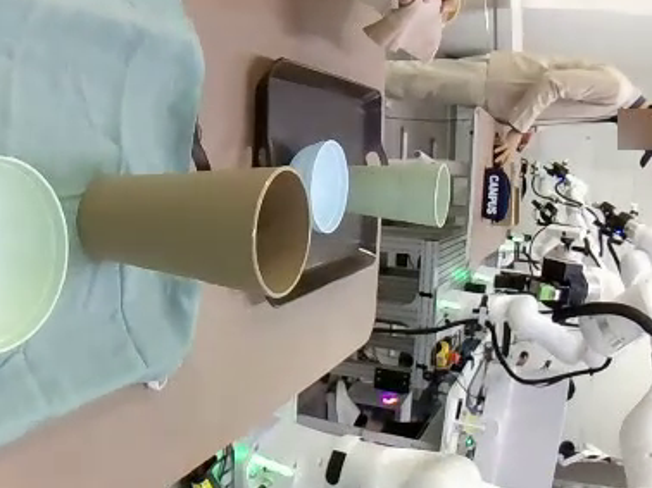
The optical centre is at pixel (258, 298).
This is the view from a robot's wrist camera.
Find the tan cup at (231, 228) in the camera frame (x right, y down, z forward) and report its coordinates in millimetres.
(-20, -42, 381)

